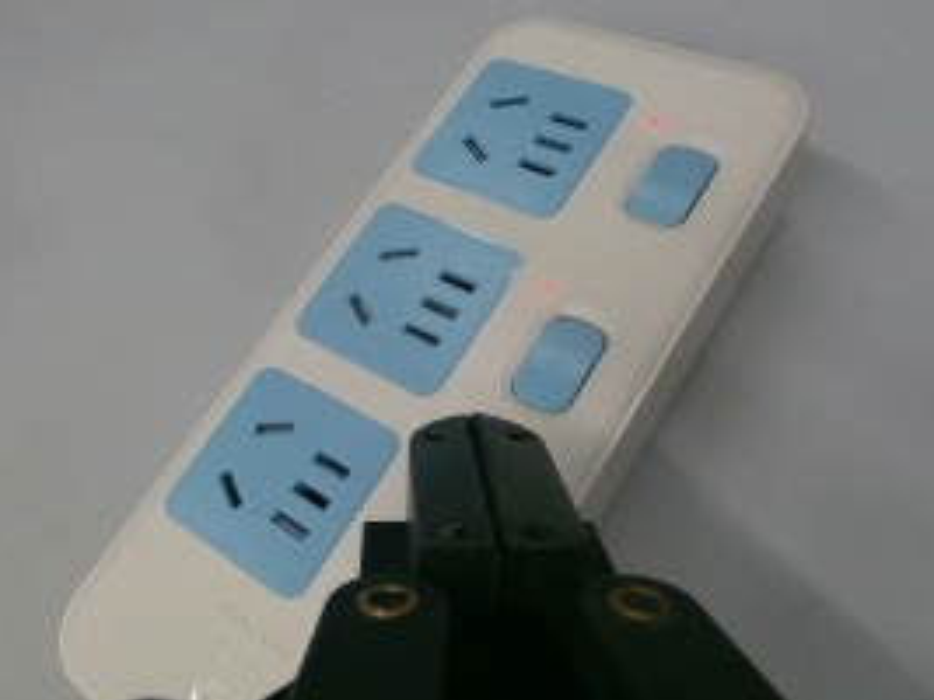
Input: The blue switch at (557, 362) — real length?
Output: Based on the photo, the length of the blue switch at (557, 362) is estimated at 0.7 inches.
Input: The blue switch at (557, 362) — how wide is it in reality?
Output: Edge to edge, the blue switch at (557, 362) spans 0.4 inches.
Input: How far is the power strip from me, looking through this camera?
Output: From where the picture was taken, the power strip is about 5.5 inches away.
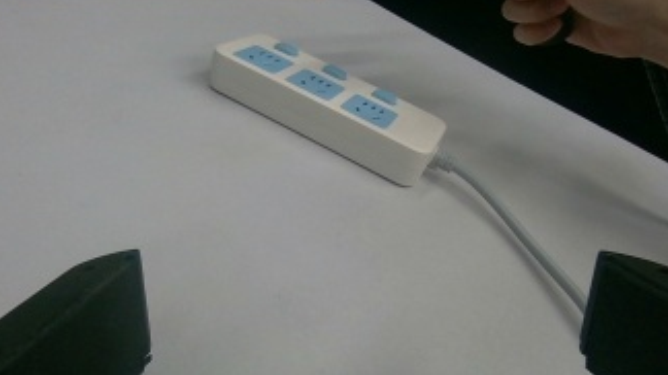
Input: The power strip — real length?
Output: Based on the photo, the length of the power strip is estimated at 6.5 inches.
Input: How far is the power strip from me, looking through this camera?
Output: From where the picture was taken, the power strip is about 11.4 inches away.
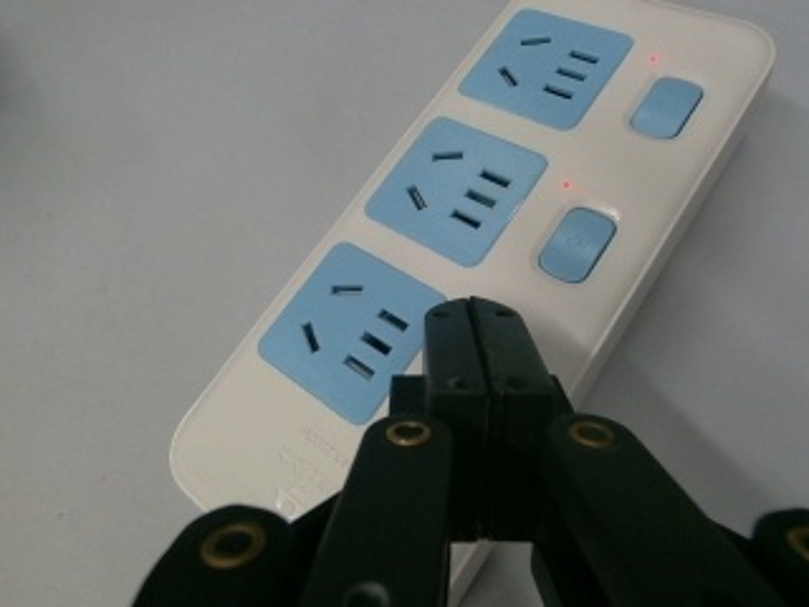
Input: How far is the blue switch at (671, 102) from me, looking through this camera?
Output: From where the picture was taken, the blue switch at (671, 102) is about 5.0 inches away.
